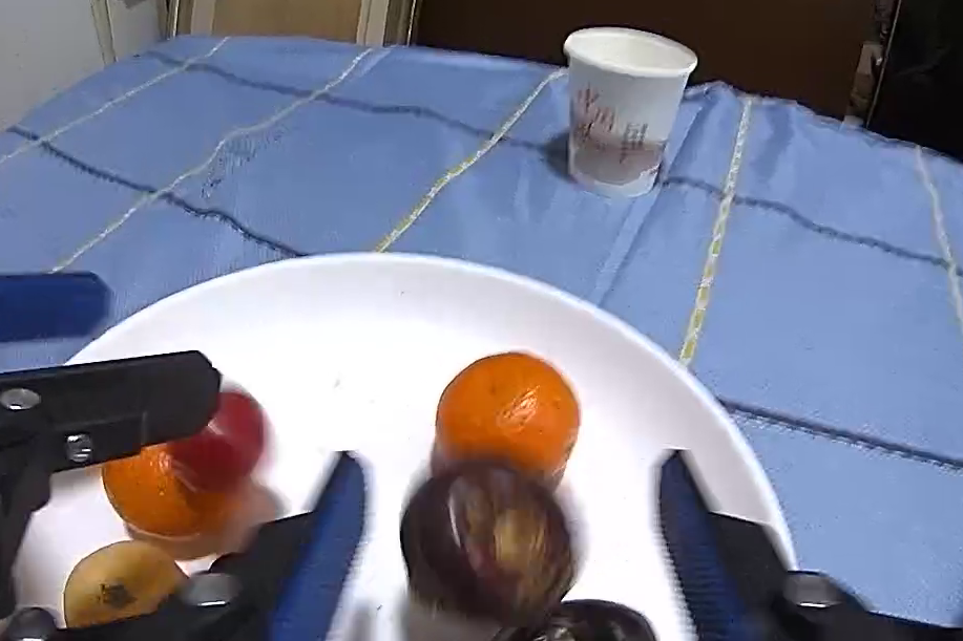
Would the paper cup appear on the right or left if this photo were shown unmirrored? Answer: Right.
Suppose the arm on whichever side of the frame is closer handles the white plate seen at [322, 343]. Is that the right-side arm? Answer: No.
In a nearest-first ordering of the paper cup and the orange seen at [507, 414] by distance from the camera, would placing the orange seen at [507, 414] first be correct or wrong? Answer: Correct.
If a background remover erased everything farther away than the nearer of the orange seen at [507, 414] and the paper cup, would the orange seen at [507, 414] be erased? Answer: No.
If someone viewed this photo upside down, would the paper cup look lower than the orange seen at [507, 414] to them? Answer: Yes.
